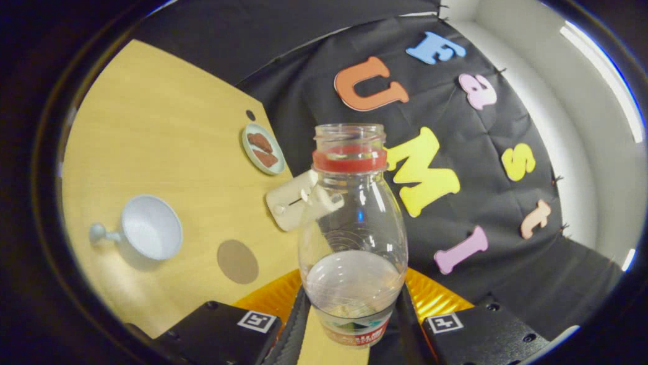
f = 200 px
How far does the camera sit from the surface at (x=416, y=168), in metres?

Roughly 0.820 metres from the viewpoint.

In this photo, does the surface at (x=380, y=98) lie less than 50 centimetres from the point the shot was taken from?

Nope.

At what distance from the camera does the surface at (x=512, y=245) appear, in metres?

Somewhere near 0.710 metres.

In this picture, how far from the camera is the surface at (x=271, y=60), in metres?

About 0.884 metres.

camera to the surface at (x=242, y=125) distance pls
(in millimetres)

Looks like 663 millimetres.

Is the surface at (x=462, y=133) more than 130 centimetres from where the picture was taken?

Nope.

